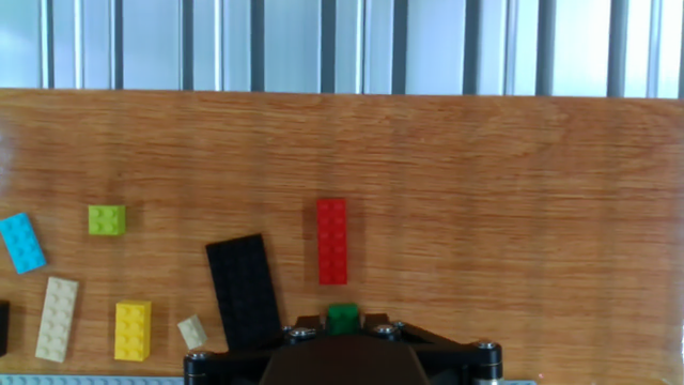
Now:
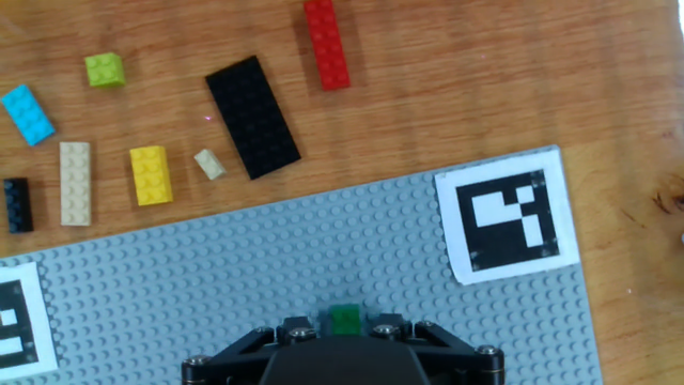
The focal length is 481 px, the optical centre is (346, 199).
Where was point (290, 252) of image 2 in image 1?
out of view
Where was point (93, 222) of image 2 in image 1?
[67, 359]
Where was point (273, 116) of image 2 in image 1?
[264, 296]
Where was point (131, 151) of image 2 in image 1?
[117, 305]
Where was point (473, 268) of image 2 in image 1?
out of view
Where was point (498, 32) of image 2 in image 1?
[501, 261]
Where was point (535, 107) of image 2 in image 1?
[523, 340]
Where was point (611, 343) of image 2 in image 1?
out of view
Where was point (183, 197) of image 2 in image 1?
[159, 352]
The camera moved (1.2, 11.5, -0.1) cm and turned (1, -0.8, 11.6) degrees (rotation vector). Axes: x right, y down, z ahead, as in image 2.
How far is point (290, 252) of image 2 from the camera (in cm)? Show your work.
Match in image 1: out of view, so can't triangulate
Depth by eye ≈ 28.1 cm
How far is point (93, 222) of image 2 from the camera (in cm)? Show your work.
Match in image 1: (67, 359)
Lens distortion: small
With the camera's turn undone = (67, 359) rotated by (-1, 0.8, -11.6) degrees = (113, 419)
Shift in y = 419 - 222 = 197 px
Pixels from centre = 419 - 199 = 220 px
Depth = (focal length · move down - pixels from centre · move ahead) / shift = (481 · 11.5 - 220 · (-0.1)) / 197 = (5531.5 - (-22)) / 197 = 5553.5 / 197 = 28.2 cm
